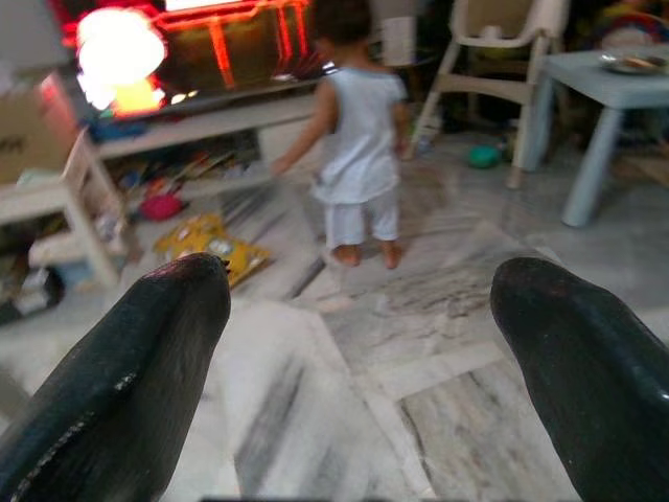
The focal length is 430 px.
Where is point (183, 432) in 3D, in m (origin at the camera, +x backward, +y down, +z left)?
(-0.079, 0.034, 0.028)

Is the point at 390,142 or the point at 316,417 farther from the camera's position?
the point at 390,142

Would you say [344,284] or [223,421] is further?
[344,284]

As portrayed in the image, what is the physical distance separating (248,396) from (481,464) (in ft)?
1.78

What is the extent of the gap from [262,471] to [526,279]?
94.0 cm

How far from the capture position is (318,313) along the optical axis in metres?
1.25

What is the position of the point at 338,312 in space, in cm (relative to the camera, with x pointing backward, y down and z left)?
(-123.9, 18.0, -0.4)

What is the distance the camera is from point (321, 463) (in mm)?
889

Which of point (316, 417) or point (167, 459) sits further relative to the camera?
point (316, 417)

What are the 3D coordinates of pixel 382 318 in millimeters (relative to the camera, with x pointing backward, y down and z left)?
(-1205, 193, -127)

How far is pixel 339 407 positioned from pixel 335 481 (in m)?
0.17

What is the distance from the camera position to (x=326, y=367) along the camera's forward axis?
1.08 m

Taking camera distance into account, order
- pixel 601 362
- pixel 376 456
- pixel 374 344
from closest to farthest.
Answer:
pixel 601 362 < pixel 376 456 < pixel 374 344

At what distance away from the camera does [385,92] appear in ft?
3.59

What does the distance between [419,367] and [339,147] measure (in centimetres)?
61.4

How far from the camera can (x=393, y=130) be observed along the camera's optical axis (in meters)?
1.18

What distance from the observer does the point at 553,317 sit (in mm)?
77

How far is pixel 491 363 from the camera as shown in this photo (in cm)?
105.1

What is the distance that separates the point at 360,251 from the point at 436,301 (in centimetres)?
33.9

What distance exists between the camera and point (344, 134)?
114.1 cm

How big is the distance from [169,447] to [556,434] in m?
0.07

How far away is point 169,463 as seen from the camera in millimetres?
74

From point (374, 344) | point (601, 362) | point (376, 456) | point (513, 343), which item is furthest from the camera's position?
point (374, 344)
